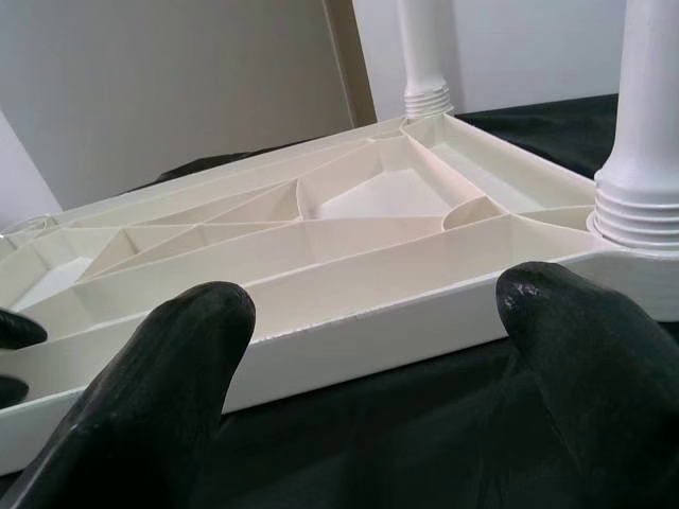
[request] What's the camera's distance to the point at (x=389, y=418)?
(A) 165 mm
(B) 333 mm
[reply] (A)
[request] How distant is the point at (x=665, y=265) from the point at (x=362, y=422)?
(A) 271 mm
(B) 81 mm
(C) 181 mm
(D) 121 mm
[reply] (D)
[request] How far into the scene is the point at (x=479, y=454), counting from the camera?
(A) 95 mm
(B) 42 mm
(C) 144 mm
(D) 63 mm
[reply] (C)
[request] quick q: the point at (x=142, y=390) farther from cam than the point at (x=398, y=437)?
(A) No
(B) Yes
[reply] (A)
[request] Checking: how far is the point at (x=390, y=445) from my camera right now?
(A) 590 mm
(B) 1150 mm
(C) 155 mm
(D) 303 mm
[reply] (C)
